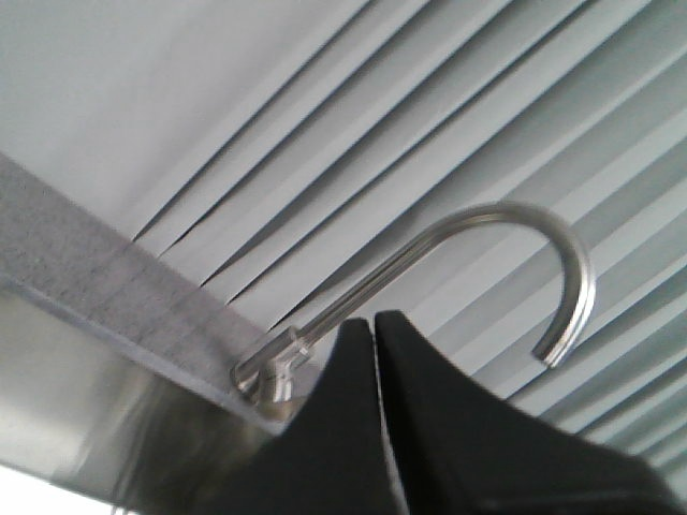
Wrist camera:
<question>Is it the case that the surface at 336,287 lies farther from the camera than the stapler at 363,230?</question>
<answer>not in the image</answer>
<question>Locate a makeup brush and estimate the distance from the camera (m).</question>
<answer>not in frame</answer>
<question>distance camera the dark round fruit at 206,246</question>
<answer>dark round fruit not visible</answer>
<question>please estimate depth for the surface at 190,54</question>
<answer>0.576m</answer>
